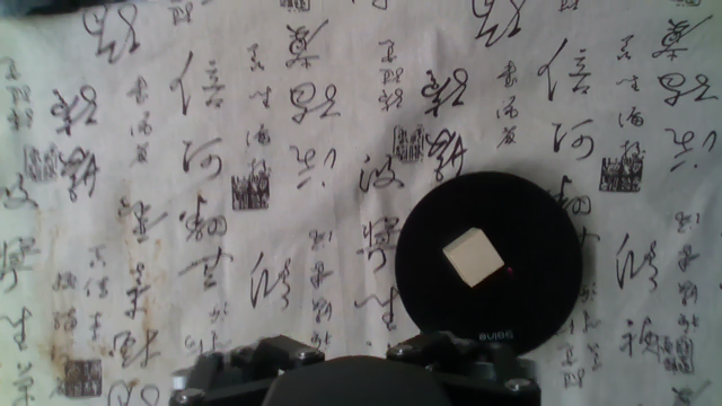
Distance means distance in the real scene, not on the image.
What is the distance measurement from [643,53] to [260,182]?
1.100 ft

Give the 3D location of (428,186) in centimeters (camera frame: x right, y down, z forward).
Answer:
(5.3, -1.0, 42.7)

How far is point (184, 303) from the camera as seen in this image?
1.386 ft

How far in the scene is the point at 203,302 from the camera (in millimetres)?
423

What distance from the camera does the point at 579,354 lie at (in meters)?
0.42

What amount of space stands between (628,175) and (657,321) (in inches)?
4.88

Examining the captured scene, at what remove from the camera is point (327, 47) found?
1.368 feet

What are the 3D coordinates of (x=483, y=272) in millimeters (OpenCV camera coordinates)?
(88, 55, 376)

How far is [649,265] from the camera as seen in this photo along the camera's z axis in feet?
1.39

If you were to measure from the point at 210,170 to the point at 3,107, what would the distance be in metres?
0.18

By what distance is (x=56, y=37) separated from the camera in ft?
1.36

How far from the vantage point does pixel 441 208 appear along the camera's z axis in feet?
1.32

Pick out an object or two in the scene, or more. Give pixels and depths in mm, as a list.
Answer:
- scale [530,305]: 408 mm

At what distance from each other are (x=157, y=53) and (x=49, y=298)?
22.0 centimetres

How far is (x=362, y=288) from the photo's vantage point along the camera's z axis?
0.42 m
